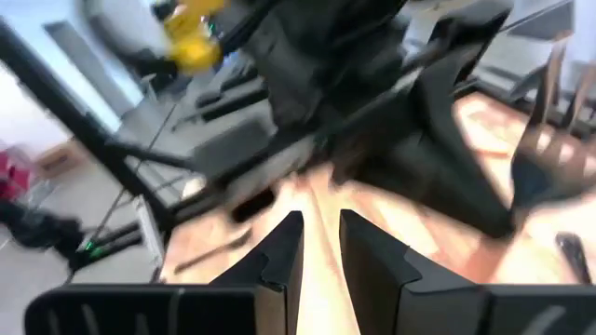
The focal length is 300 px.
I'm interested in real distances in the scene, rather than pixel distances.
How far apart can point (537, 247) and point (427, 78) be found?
32.6 cm

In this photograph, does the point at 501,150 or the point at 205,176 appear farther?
the point at 501,150

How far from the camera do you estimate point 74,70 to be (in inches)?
174.89

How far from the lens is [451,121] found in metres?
0.135

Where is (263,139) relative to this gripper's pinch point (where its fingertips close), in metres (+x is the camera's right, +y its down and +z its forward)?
(-0.023, -0.030, 0.008)

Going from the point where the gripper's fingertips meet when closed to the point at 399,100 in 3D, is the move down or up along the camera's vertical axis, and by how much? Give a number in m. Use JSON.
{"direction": "up", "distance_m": 0.050}

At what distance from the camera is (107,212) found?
2.901 metres

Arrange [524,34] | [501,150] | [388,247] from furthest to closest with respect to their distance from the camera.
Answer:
[524,34] → [501,150] → [388,247]

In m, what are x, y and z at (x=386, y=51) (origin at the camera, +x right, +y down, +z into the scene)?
(0.044, -0.057, 0.146)

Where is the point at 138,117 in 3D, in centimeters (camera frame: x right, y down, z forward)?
(-266.3, -86.0, 508.7)

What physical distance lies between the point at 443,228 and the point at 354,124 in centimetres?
35.1

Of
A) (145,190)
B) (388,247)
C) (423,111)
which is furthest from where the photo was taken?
(145,190)

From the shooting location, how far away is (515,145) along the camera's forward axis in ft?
1.531

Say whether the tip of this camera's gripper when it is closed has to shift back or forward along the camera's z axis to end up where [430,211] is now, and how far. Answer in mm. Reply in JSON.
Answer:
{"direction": "forward", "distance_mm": 29}

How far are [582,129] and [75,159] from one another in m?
5.464

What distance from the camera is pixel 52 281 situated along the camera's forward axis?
2182 mm

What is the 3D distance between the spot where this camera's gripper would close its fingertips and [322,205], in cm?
44.2

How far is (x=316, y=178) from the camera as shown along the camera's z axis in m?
0.618

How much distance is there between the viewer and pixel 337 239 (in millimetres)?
471

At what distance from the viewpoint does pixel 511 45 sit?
2313 mm

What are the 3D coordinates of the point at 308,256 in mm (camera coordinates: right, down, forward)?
(20, 136, 468)

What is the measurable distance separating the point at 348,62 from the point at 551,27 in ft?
9.976

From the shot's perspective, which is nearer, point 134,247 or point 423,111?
point 423,111

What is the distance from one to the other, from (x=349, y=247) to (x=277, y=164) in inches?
2.00

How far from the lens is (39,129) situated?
4197mm

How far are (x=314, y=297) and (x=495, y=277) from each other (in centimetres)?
21.8

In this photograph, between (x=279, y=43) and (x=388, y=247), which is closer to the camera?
(x=388, y=247)
